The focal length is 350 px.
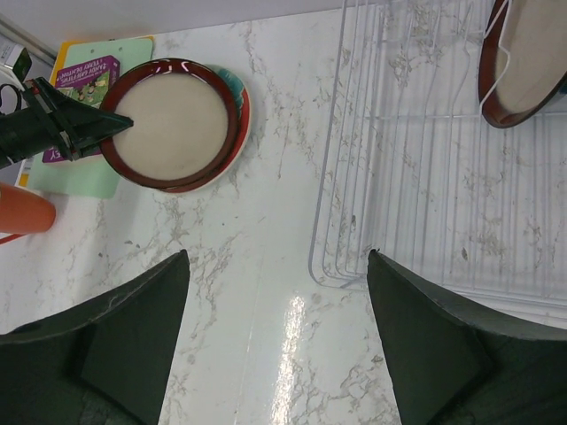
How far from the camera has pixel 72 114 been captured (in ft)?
1.520

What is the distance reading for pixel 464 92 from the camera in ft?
1.368

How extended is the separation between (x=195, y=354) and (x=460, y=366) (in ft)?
1.480

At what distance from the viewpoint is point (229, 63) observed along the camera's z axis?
1.858ft

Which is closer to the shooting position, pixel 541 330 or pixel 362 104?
pixel 541 330

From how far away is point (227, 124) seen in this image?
0.505m

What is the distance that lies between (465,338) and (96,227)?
0.628m

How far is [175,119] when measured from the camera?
52.1 centimetres

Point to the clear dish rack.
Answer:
(425, 168)

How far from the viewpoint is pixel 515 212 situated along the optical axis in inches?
14.49

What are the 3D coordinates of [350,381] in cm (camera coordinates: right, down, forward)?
(7.7, 18.9, 38.8)

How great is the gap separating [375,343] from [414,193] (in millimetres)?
179

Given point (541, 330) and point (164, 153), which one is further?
point (164, 153)

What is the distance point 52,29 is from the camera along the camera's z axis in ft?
2.274

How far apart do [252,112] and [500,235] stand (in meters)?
0.352

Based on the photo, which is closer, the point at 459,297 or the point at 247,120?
the point at 459,297

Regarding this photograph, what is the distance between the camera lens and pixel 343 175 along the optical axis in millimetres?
449

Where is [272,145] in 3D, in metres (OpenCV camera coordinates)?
(-0.014, -0.097, 0.499)
